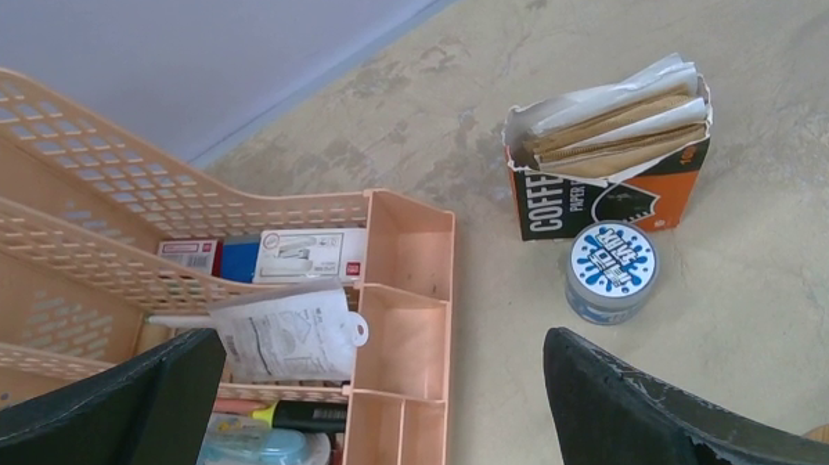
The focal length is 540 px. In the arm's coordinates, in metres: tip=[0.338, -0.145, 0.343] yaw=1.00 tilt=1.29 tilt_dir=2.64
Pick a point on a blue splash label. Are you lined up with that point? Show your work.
Blue splash label: at (613, 258)
Spot straight below the gripper: (493, 449)
Offset right in the picture ≈ 0.104 m
Offset up in the picture ≈ 0.124 m
Picture right, in the arm's axes = (cos(yaw), sin(yaw)) = (cos(1.00), sin(1.00)) = (0.540, 0.841)
Picture up, in the arm's axes = (-sin(yaw), cos(yaw)) = (-0.841, 0.540)
Move = offset right × picture right + offset up × picture up = 0.104 × (0.540, 0.841) + 0.124 × (-0.841, 0.540) = (-0.048, 0.154) m
Target = tip + move = (0.338, -0.145) + (-0.048, 0.154) = (0.290, 0.009) m
Distance to move = √((-0.048)² + 0.154²) = 0.161 m
Lined up (within 0.02 m)? 0.161 ≥ 0.02, so no
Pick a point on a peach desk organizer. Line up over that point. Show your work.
Peach desk organizer: at (69, 202)
Spot straight below the gripper: (493, 449)
Offset right in the picture ≈ -0.333 m
Offset up in the picture ≈ 0.195 m
Picture right, in the arm's axes = (cos(yaw), sin(yaw)) = (cos(1.00), sin(1.00)) = (0.540, 0.841)
Picture up, in the arm's axes = (-sin(yaw), cos(yaw)) = (-0.841, 0.540)
Move = offset right × picture right + offset up × picture up = -0.333 × (0.540, 0.841) + 0.195 × (-0.841, 0.540) = (-0.344, -0.175) m
Target = tip + move = (0.338, -0.145) + (-0.344, -0.175) = (-0.006, -0.320) m
Distance to move = √((-0.344)² + (-0.175)²) = 0.386 m
Lined up to begin with (within 0.02 m)? 0.386 ≥ 0.02, so no
